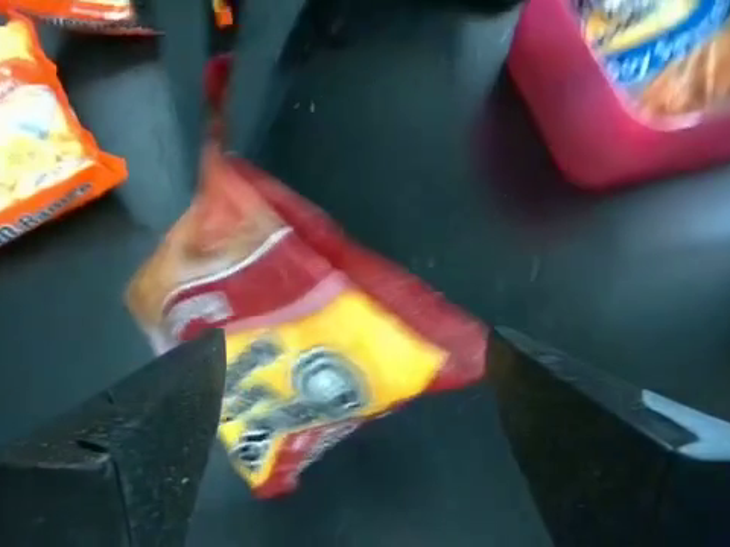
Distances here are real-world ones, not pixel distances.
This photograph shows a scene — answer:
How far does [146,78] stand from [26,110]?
8.1 centimetres

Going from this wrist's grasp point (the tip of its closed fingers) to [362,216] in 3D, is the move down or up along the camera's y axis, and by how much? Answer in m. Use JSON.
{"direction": "up", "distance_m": 0.050}

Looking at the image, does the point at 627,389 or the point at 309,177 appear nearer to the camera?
the point at 627,389

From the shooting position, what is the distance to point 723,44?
25.3cm

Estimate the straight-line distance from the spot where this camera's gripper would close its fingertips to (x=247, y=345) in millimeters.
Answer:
41

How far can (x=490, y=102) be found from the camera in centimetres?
31.7

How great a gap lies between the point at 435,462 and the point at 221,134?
6.82 inches

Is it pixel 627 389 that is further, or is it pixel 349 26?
pixel 349 26

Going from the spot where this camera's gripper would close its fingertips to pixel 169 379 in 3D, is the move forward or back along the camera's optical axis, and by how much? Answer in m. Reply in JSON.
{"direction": "back", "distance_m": 0.033}

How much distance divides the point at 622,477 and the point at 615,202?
264 mm

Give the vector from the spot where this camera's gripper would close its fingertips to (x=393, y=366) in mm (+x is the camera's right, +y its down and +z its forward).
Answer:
(6, 5, 19)

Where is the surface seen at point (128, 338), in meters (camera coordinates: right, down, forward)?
(-0.114, 0.031, 0.230)

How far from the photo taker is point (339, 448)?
22.7cm

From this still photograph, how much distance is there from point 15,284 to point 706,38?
362 mm

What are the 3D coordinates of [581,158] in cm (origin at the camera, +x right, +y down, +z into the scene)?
(11.8, -6.3, 28.2)

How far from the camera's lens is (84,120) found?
0.890 feet

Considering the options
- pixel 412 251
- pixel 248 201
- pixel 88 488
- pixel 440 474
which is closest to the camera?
pixel 88 488

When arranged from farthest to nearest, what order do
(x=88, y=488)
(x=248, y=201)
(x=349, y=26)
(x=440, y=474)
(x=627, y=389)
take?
(x=349, y=26) > (x=440, y=474) > (x=248, y=201) > (x=627, y=389) > (x=88, y=488)

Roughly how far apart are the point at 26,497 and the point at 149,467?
1.00 inches

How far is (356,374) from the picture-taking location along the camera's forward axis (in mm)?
130

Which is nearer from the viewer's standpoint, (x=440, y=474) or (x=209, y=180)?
(x=209, y=180)

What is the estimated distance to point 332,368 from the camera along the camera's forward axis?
5.16 inches

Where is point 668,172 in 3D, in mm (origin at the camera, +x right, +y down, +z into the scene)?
(178, -60, 308)

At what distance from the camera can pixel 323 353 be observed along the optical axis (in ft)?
0.430

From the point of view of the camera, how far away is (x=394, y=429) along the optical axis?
234 millimetres

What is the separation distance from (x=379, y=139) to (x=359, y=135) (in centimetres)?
1.2

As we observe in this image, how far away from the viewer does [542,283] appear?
0.898 ft
